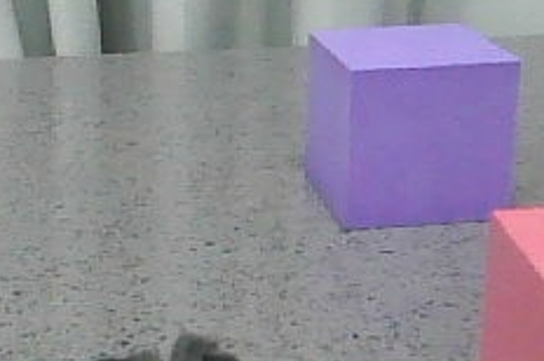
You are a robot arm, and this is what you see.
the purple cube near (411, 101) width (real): 7.9 cm.
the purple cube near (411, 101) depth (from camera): 39.7 cm.
